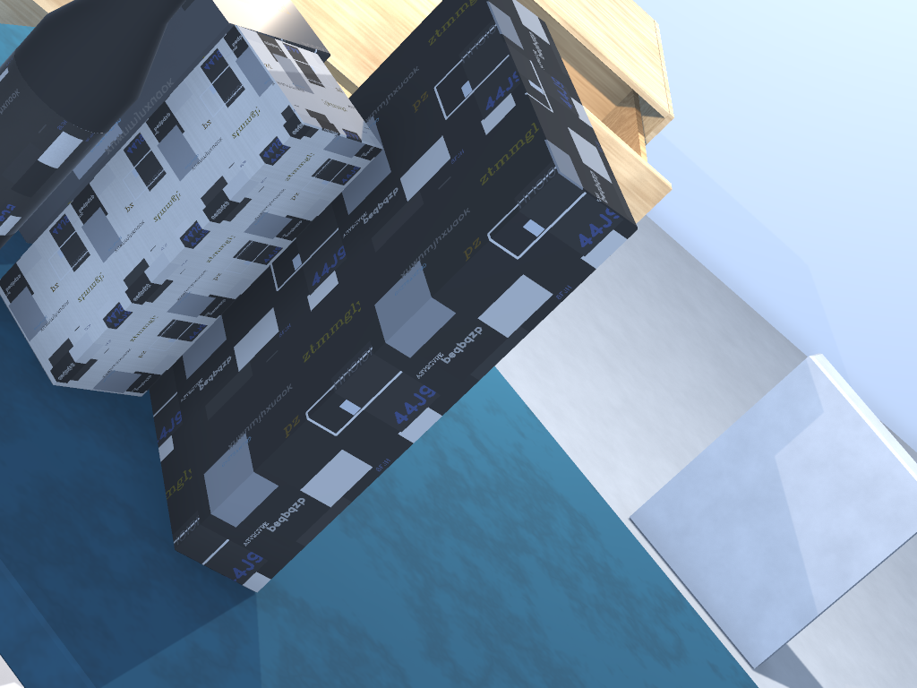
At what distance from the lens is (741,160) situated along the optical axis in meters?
4.562

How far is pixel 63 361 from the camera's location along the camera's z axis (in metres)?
1.201

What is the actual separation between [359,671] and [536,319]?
0.223 metres

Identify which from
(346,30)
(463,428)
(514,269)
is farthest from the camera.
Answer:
(346,30)

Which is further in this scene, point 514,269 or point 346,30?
point 346,30

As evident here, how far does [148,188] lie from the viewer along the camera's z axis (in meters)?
1.183

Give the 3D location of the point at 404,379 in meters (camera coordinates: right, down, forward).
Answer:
(-0.026, 0.017, 1.138)

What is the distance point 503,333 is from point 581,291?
2.868 m

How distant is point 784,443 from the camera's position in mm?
3316

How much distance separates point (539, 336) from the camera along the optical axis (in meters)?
3.687

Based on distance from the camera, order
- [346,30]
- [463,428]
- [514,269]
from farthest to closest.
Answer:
[346,30], [463,428], [514,269]

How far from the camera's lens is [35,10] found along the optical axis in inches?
89.17

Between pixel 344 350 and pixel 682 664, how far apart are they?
489mm

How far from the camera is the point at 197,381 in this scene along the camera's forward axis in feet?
4.063

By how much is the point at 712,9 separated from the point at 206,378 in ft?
10.874

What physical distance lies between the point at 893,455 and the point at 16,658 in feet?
7.662

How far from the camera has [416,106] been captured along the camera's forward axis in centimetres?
120.4

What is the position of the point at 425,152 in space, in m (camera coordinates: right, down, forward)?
(-0.016, -0.095, 1.176)

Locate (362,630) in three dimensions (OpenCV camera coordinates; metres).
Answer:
(-0.051, 0.152, 1.260)

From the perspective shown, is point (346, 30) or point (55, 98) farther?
point (346, 30)

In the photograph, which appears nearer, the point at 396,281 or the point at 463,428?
the point at 396,281

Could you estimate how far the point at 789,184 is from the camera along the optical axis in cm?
458.2

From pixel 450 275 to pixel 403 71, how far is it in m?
0.167
